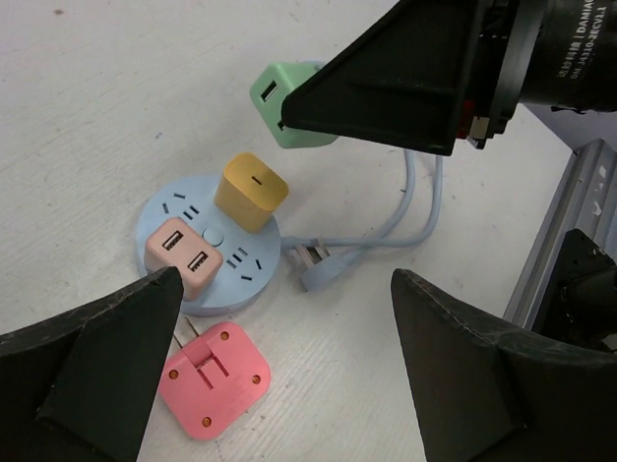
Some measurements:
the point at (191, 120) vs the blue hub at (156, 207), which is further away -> the point at (191, 120)
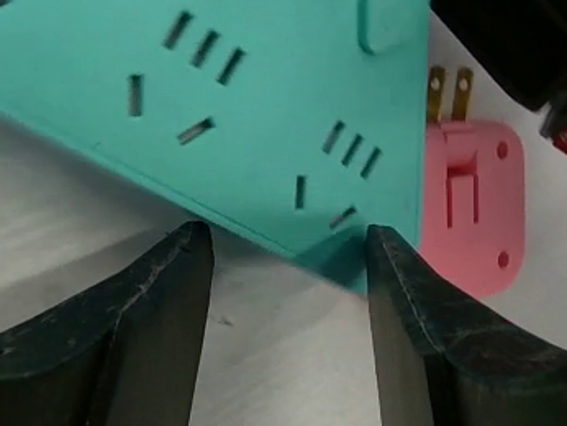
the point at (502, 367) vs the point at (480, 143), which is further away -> the point at (480, 143)
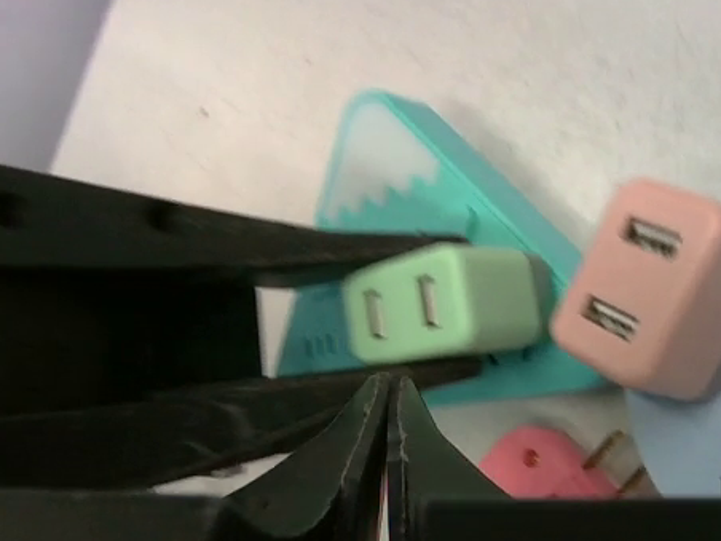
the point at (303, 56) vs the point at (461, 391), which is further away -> the point at (303, 56)
